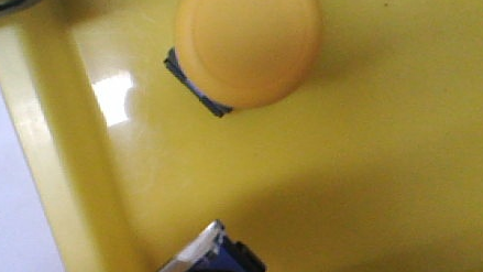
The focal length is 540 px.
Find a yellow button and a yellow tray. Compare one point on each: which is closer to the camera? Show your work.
Yellow button: at (249, 14), depth ≈ 13.8 cm
Yellow tray: at (377, 187), depth ≈ 22.0 cm
Depths: 13.8 < 22.0
Answer: yellow button
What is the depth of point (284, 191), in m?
0.221
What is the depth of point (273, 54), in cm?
13.9
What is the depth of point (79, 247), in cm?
19.5
